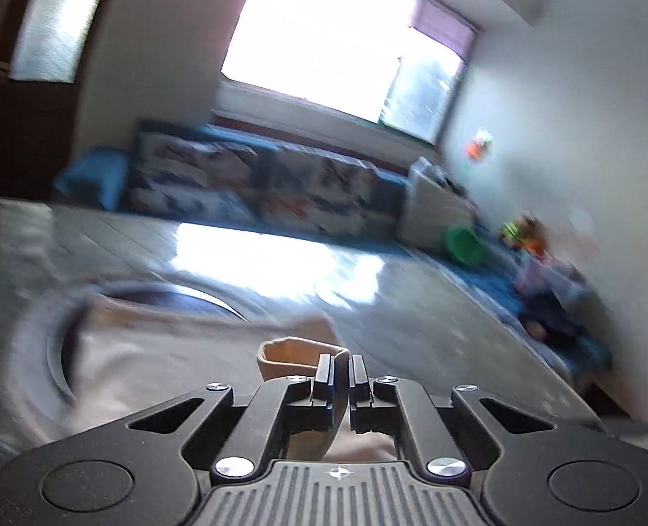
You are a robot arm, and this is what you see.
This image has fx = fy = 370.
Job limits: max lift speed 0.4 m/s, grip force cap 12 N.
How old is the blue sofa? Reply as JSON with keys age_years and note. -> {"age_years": null, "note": "can't tell the sofa's age from a photo"}
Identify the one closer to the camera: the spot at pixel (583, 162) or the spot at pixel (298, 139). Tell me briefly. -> That's the spot at pixel (583, 162).
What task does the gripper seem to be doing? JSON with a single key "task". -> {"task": "gripping and handling a piece of cloth"}
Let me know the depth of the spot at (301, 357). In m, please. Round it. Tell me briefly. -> It's 0.2 m away.
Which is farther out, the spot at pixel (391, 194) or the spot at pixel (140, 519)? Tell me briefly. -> The farther one is the spot at pixel (391, 194).
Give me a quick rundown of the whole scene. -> A black two-jaw gripper is in the foreground, holding beige fabric above a shiny grey surface with a round, metal-rimmed shape on the left. Behind it is a room with blue seating, patterned cushions and a bright window. Assorted colourful items sit on the seating at the right, and the view is tilted and a bit blurry.
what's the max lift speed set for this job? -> 0.4 m/s
